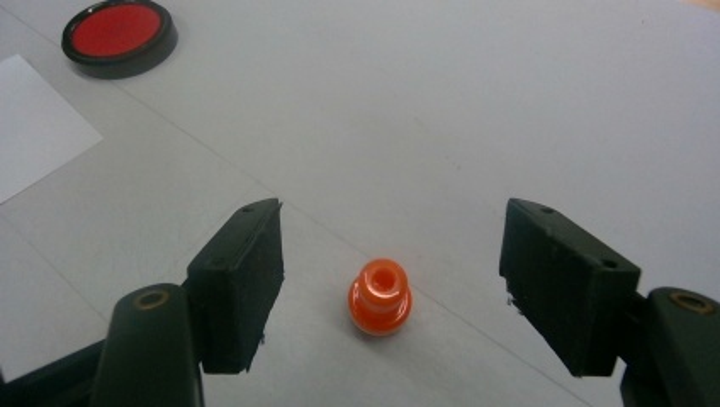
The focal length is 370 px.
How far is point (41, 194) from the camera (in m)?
0.19
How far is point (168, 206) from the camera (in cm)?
18.8
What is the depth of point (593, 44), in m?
0.25
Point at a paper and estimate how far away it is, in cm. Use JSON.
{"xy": [48, 134], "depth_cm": 21.2}
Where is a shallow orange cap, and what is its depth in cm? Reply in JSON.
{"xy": [379, 294], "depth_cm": 12.9}
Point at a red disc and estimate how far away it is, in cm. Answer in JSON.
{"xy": [118, 29], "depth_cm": 24.0}
